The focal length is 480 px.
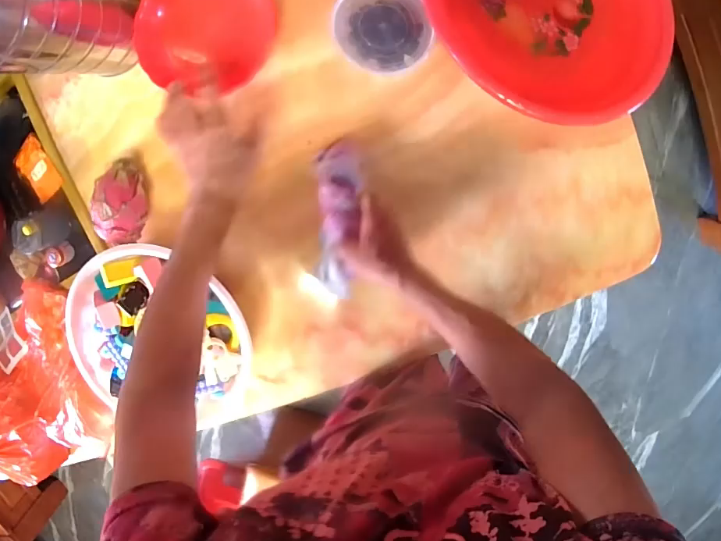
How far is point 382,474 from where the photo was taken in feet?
1.110

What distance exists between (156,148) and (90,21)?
8.95 inches

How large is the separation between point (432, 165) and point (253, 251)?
270mm

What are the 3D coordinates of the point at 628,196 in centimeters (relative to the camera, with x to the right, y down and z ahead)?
(38.2, -10.8, 60.0)

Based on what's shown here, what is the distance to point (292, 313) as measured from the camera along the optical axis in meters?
0.687

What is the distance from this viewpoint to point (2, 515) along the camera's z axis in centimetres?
129.0

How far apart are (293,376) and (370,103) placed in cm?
40.3

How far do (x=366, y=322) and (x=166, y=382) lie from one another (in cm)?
35.4

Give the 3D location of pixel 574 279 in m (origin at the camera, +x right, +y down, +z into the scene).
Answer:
(0.307, 0.008, 0.638)

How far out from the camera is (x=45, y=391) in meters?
0.684

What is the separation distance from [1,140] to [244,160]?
1.687 ft

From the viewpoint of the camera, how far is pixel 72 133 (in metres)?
0.602

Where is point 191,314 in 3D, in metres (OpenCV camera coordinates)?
(-0.150, 0.038, 0.409)

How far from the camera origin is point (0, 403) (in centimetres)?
66.7

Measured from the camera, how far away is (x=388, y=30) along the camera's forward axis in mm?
485

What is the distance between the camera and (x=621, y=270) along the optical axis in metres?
0.638

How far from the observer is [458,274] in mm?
644

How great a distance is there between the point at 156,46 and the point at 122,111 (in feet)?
0.376
